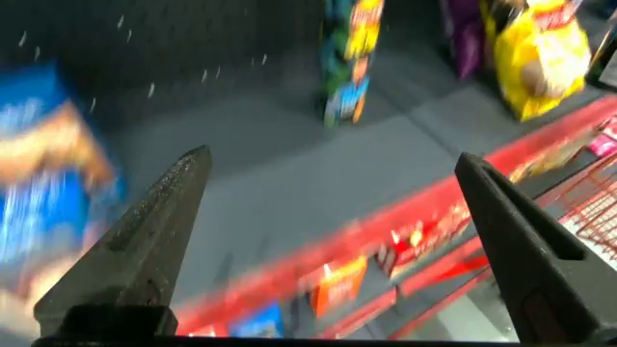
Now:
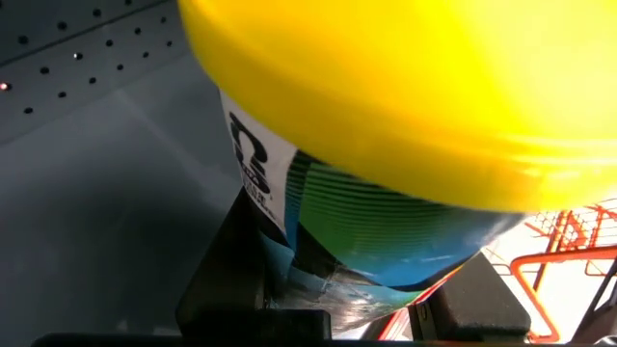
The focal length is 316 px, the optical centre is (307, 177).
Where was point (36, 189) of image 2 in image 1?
[263, 111]
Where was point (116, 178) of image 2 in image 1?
[295, 113]
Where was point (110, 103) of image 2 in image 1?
[297, 85]
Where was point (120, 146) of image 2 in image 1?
[298, 102]
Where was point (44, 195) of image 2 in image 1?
[266, 113]
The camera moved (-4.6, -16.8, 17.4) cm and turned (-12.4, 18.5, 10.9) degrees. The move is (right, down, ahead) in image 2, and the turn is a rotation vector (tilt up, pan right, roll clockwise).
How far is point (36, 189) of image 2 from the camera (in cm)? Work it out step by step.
Match in image 1: (263, 111)
Lens distortion: small
Corrected for the turn = (263, 111) rotated by (12.4, -18.5, -10.9) degrees = (120, 45)
Parallax in y = 45 - 189 = -144 px
Pixels from centre = 45 - 177 = -132 px
Depth = (focal length · move down - pixels from centre · move ahead) / parallax = (316 · (-16.8) - (-132) · 17.4) / (-144) = (-5308.8 - (-2296.8)) / (-144) = -3012 / (-144) = 20.9 cm
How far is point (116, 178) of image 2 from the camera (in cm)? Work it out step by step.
Match in image 1: (295, 113)
Lens distortion: small
Corrected for the turn = (295, 113) rotated by (12.4, -18.5, -10.9) degrees = (161, 44)
Parallax in y = 44 - 178 = -134 px
Pixels from centre = 44 - 177 = -133 px
Depth = (focal length · move down - pixels from centre · move ahead) / parallax = (316 · (-16.8) - (-133) · 17.4) / (-134) = (-5308.8 - (-2314.2)) / (-134) = -2994.6 / (-134) = 22.3 cm
